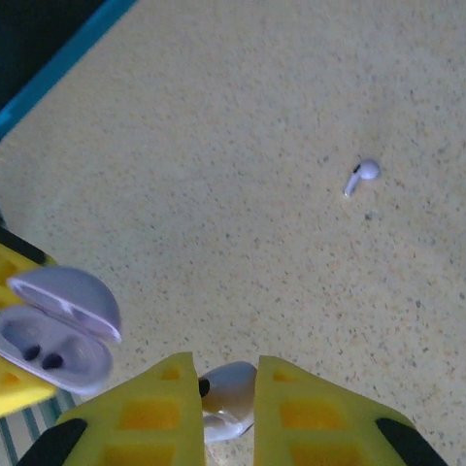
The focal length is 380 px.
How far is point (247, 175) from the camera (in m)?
0.346
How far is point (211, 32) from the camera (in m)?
0.440
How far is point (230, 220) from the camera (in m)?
0.336
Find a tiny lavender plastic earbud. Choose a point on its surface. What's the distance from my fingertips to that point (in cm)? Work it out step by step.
Where the fingertips would meet: at (229, 378), depth ≈ 9.3 cm
Tiny lavender plastic earbud: at (368, 170), depth ≈ 28.9 cm
Ahead = object depth − fingertip depth = 28.9 − 9.3 = 19.6 cm
Right of the fingertips ≈ 10.9 cm
Down from the fingertips ≈ -8.5 cm
Distance = √(ahead² + right² + down²) = √(19.6² + 10.9² + (-8.5)²) = 24.0 cm
